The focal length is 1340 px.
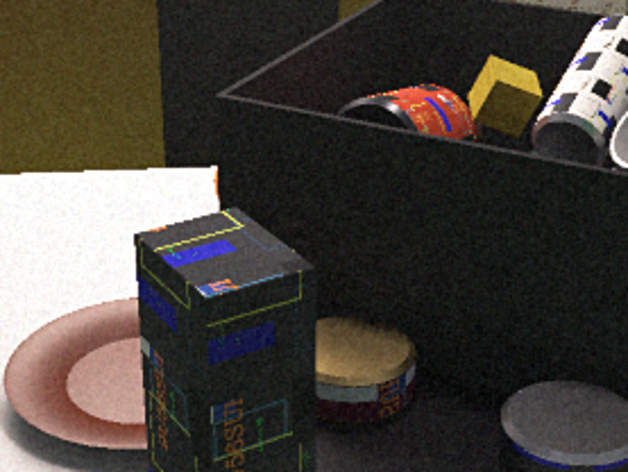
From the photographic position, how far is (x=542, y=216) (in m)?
0.830

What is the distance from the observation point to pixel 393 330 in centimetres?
89.8

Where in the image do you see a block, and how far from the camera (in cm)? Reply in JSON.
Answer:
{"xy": [504, 96], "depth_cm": 97.6}

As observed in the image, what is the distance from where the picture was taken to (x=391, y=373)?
2.800 ft

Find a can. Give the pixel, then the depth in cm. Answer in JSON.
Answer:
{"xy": [572, 441], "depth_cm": 78.7}

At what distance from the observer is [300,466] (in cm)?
75.0
